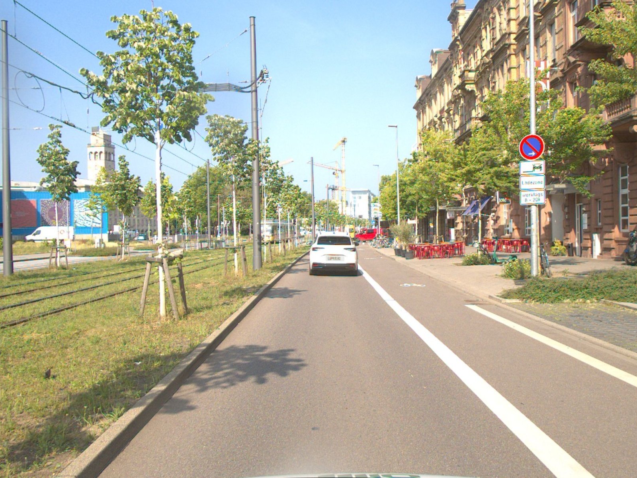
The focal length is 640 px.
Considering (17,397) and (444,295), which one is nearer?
(17,397)

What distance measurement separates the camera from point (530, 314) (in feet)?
41.2

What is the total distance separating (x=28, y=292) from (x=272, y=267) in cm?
1022

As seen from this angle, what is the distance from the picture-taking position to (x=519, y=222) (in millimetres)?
38954

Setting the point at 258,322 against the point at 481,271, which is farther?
the point at 481,271

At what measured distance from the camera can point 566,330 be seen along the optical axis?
1054 cm

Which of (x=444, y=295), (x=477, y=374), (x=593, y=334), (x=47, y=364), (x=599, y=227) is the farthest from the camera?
(x=599, y=227)

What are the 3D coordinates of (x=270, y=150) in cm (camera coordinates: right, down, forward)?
(-228, -405, 3106)

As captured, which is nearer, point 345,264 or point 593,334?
point 593,334

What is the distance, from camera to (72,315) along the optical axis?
498 inches

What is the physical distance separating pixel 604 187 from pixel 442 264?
750 cm

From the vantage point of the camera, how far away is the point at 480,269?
81.3 ft

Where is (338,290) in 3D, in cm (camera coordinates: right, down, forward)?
(55, 134, 1748)

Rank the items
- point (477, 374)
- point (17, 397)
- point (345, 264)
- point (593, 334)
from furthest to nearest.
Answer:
1. point (345, 264)
2. point (593, 334)
3. point (477, 374)
4. point (17, 397)

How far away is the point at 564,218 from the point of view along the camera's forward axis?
3359 centimetres

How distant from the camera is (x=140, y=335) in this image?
30.6 feet

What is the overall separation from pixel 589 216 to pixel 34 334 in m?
25.0

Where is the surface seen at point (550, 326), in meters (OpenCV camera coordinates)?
(4.02, 1.45, 11.04)

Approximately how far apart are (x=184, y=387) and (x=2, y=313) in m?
8.17

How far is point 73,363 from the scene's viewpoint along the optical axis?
769 centimetres

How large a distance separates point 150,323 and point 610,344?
714 centimetres

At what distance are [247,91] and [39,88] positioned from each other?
27.4 ft

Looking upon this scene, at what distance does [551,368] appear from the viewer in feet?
24.4
